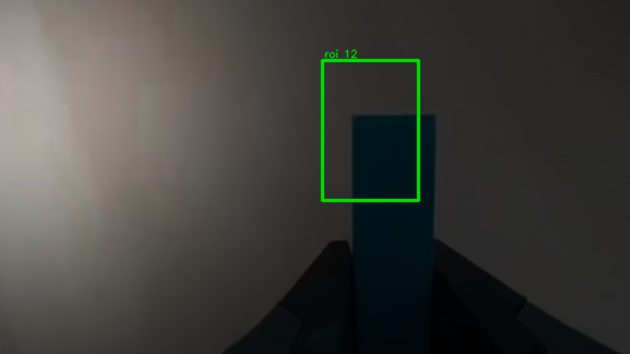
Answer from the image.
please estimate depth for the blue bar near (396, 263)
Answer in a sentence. From where the picture was taken, the blue bar near (396, 263) is about 0.086 meters away.
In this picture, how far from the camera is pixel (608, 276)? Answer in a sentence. Looking through the camera, pixel (608, 276) is about 0.147 meters away.
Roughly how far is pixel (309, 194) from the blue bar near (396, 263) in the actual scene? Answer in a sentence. Measured point to point, pixel (309, 194) and the blue bar near (396, 263) are 0.085 meters apart.
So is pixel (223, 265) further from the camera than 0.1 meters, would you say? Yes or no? yes
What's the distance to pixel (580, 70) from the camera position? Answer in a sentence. Pixel (580, 70) lies at roughly 0.168 meters from the camera.
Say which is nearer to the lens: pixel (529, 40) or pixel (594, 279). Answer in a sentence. Looking at pixel (529, 40) and pixel (594, 279), what sits nearer the lens is pixel (594, 279).
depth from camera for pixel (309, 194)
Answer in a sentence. The z-distance from the camera to pixel (309, 194) is 0.169 meters.
